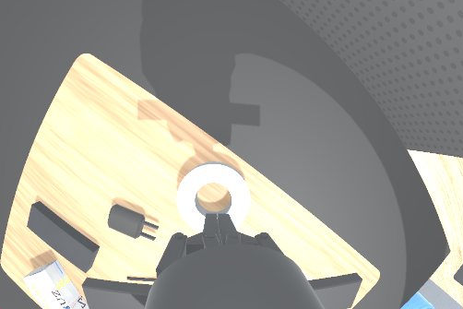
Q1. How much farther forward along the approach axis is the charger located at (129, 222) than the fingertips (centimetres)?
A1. 6.4 centimetres

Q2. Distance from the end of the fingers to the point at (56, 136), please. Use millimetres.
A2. 201 millimetres

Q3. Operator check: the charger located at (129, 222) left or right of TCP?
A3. left

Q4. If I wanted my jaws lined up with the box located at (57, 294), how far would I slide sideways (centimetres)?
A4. left: 18.8 centimetres

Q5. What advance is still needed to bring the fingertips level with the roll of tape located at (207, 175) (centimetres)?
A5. 5.9 centimetres

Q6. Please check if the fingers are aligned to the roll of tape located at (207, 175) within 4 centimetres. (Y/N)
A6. Y

